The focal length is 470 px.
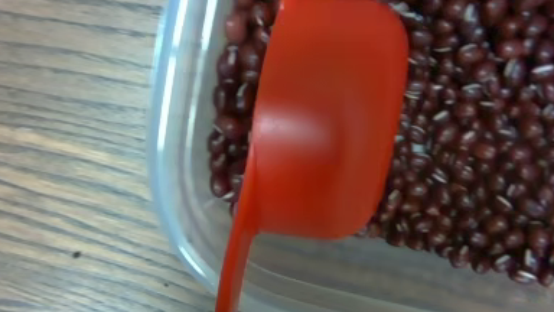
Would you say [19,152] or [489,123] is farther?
[19,152]

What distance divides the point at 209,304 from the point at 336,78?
0.117m

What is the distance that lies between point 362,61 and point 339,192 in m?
0.030

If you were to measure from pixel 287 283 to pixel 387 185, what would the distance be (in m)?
0.061

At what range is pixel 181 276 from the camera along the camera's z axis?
0.183 m

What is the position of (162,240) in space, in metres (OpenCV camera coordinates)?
(-0.046, 0.033, 0.181)

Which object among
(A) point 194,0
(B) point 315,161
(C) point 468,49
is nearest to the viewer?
(B) point 315,161

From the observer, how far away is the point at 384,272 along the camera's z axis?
0.184 m

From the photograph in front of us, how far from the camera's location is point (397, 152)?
14.8cm

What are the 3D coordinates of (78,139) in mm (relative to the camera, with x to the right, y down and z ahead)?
(-76, -6, 174)

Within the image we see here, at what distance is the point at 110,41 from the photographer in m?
0.170

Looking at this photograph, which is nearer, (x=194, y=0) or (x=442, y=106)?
(x=442, y=106)

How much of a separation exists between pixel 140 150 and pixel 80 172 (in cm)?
2.6

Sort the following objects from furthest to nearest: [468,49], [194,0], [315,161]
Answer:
[194,0] → [468,49] → [315,161]

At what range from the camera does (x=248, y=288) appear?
0.604 ft

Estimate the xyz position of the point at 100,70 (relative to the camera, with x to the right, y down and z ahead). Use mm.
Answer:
(-66, -32, 171)

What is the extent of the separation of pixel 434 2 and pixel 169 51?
88 millimetres

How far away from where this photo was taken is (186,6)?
0.548ft

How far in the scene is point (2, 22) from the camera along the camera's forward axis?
0.550 ft

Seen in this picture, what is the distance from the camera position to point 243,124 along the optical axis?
0.141 metres

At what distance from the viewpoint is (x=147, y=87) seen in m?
0.172

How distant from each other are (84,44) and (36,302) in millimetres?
107

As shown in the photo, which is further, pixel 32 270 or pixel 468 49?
pixel 32 270
